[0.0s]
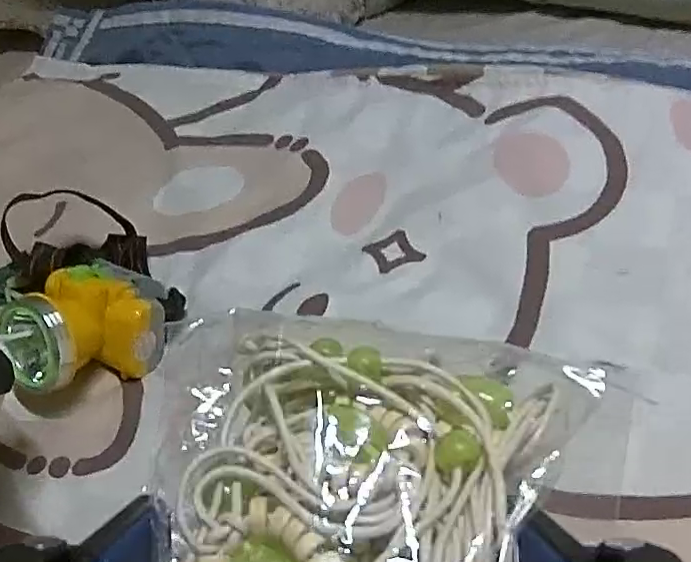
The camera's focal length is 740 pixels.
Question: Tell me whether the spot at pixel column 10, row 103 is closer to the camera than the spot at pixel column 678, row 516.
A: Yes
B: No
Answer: B

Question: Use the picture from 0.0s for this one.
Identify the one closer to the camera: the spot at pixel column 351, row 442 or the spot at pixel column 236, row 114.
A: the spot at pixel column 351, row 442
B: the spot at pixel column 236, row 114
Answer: A

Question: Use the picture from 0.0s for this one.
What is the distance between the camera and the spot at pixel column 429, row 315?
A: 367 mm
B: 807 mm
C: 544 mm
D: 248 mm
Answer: A

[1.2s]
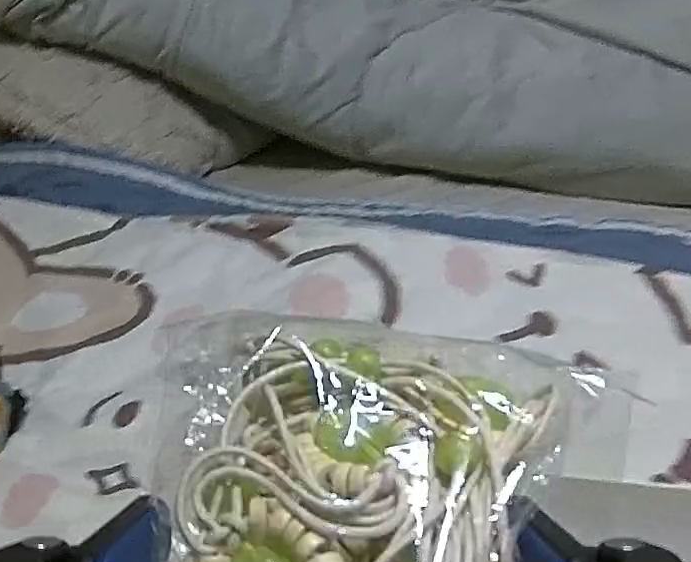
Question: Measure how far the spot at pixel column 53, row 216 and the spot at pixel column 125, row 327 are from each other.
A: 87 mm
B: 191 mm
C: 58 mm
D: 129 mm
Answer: B

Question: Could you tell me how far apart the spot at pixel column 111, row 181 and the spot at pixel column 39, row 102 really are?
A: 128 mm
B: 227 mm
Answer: A

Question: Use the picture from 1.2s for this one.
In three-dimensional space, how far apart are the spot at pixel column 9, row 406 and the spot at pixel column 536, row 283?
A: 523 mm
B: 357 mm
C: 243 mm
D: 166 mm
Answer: B

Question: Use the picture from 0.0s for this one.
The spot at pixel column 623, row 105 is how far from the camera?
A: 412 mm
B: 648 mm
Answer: A

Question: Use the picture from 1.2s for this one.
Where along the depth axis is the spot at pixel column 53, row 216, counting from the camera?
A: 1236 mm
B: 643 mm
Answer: B

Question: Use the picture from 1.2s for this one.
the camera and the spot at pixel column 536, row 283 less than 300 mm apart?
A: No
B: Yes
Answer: A

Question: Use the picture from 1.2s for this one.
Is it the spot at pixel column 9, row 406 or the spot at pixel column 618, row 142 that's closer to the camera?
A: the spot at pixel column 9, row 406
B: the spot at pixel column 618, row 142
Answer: A

